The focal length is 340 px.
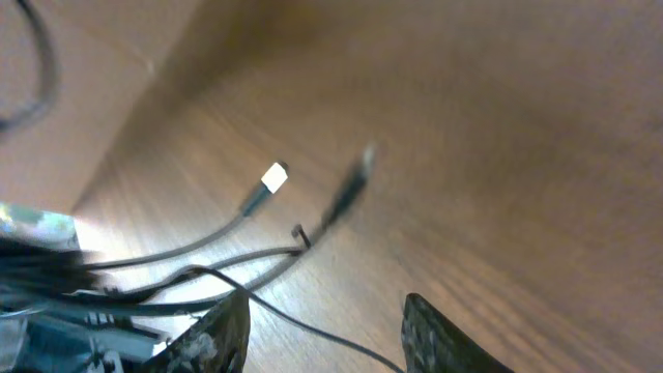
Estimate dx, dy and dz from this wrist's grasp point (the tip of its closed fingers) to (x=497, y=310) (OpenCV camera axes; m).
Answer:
(0.122, 0.055, 0.146)

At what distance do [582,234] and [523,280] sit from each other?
0.050 metres

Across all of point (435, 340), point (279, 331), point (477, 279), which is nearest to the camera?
point (435, 340)

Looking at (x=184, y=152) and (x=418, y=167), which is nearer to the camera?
(x=418, y=167)

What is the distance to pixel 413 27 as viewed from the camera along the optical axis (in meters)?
0.379

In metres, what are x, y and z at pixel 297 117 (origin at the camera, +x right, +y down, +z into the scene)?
(-0.040, -0.088, 0.436)

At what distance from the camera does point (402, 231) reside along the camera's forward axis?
302 millimetres

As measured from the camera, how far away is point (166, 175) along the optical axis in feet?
1.896

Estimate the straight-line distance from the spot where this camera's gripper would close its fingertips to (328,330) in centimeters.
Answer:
23.5

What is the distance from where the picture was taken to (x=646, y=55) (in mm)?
244

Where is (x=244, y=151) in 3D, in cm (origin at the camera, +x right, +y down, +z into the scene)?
(-11.8, -4.8, 47.5)

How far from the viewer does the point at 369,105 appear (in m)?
0.376

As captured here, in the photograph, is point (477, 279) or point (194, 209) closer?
point (477, 279)

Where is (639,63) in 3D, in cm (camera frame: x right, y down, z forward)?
(22.8, -9.0, 24.5)

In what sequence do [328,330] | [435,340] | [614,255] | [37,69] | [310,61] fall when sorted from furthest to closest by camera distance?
[37,69], [310,61], [328,330], [614,255], [435,340]

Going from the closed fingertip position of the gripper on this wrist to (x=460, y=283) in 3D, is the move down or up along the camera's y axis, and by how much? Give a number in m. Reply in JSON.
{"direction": "down", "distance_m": 0.041}

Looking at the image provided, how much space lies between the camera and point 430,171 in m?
0.307

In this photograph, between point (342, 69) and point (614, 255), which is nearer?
point (614, 255)

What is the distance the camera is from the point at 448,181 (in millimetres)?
295

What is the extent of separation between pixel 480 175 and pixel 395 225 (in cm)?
8.4

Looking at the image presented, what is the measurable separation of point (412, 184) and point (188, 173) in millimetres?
381

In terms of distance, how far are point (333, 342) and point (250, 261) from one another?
0.469 feet

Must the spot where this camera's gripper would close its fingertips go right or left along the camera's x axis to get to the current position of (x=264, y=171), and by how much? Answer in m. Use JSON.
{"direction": "left", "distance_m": 0.082}

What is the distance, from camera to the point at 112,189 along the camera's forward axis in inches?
26.92

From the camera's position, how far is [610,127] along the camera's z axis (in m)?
0.241

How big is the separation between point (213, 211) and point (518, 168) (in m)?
0.373

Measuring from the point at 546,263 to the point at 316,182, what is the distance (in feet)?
0.749
